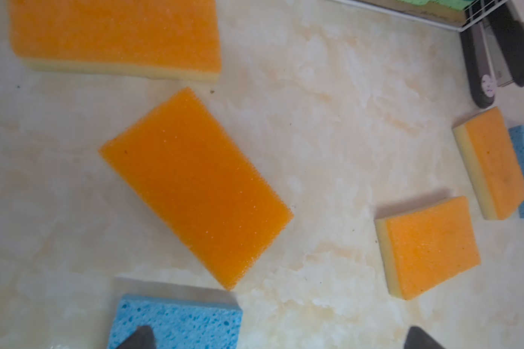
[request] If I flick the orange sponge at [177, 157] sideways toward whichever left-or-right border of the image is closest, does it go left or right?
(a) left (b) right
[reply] a
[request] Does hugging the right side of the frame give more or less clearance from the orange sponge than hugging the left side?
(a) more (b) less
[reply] a
